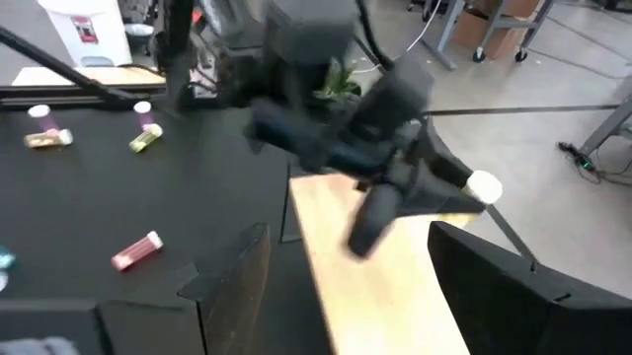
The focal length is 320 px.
the white cap at <484, 186> observed depth - 26.9cm
side shift to align with the white cap at <484, 186> - right: 13.1cm
